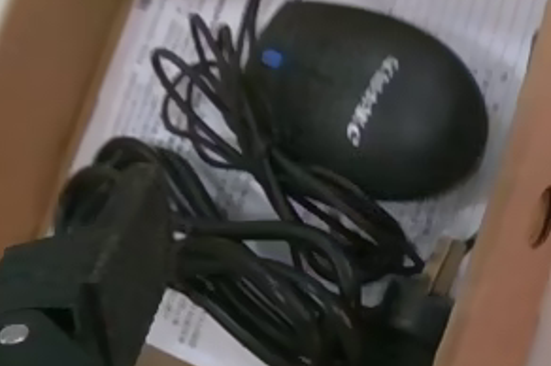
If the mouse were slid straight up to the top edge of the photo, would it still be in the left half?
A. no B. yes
A
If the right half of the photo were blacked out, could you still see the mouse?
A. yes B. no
B
